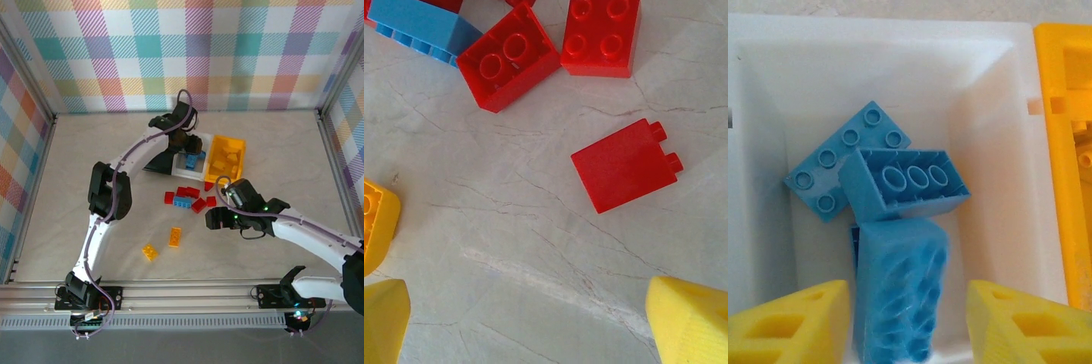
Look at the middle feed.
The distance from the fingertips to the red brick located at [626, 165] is 77 mm.
